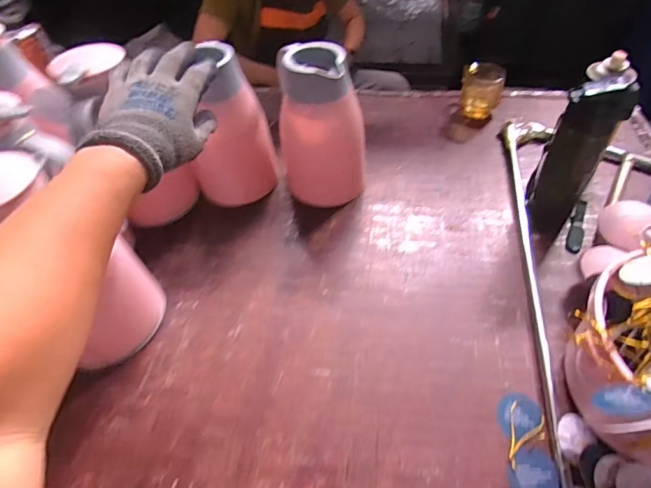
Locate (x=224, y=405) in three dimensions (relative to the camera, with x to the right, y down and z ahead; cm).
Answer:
(-11.8, 19.1, 50.0)

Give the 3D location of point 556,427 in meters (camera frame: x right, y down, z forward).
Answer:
(0.254, 0.201, 0.431)

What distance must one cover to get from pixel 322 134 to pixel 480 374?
0.401 meters

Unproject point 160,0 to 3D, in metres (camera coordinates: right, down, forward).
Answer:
(-0.785, -1.179, 2.080)

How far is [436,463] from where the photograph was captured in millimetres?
434

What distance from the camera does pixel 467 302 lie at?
0.562 m

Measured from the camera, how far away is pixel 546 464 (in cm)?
41.4

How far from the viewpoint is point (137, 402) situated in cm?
51.6

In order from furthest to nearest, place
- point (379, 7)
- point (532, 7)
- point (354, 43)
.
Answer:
point (379, 7)
point (532, 7)
point (354, 43)

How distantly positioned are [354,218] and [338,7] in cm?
97.8

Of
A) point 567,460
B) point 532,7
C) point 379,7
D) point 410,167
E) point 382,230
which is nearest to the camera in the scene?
point 567,460

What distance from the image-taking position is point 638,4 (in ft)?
4.305

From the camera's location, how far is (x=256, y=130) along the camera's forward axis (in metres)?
0.647

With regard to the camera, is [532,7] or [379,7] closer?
[532,7]

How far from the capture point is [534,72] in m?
1.736

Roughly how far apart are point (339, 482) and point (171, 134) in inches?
15.03

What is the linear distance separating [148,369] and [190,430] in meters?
0.102

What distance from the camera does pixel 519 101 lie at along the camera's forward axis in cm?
83.3

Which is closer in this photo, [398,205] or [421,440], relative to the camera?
[421,440]

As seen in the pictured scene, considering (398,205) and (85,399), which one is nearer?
(85,399)

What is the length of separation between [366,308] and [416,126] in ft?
1.411

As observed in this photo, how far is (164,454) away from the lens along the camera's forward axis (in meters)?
0.474

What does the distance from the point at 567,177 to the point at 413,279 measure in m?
0.266
